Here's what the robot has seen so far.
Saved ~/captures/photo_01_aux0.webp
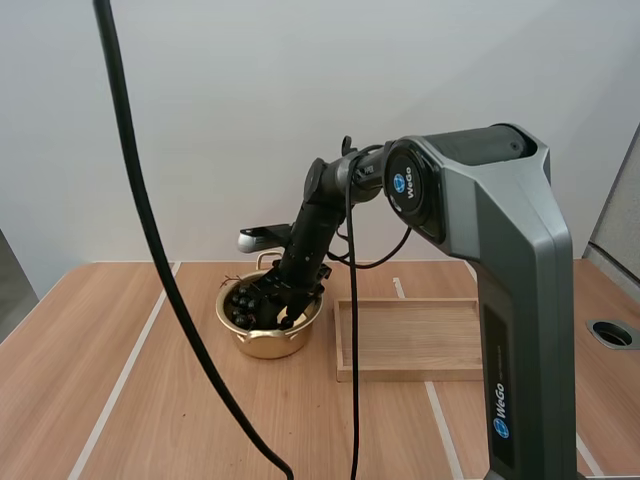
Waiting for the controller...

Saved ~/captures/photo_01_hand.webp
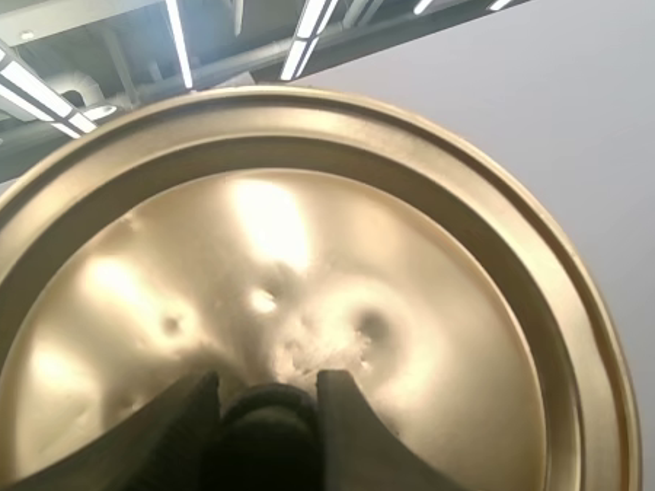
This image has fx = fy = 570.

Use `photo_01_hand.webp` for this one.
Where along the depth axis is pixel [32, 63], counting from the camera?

3266 millimetres.

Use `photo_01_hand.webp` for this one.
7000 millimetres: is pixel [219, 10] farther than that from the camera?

No.

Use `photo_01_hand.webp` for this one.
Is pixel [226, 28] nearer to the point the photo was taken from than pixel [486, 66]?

No.

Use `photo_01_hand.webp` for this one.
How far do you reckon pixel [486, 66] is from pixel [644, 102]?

155 millimetres.

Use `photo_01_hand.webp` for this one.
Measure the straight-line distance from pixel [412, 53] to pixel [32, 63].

3435 millimetres.

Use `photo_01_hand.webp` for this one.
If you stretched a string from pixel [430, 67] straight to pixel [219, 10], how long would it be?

3339 millimetres.

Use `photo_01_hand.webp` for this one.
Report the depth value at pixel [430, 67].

467 millimetres.

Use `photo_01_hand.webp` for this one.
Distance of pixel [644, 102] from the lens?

506 millimetres.

